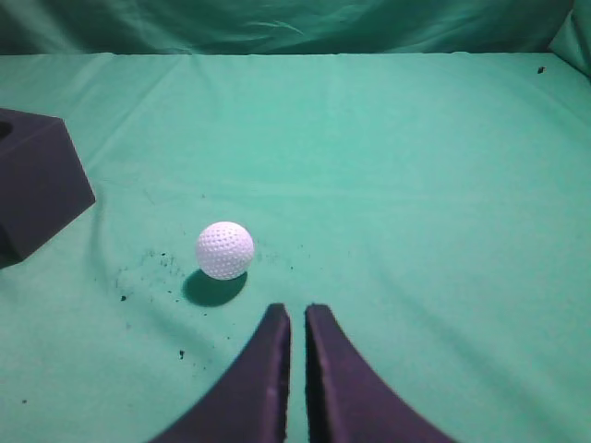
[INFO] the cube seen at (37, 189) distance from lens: 13.3 in
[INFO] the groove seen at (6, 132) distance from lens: 13.5 in
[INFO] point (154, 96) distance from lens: 22.6 in
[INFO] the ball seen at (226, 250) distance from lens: 11.4 in
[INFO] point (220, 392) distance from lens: 3.0 in
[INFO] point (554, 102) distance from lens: 19.4 in
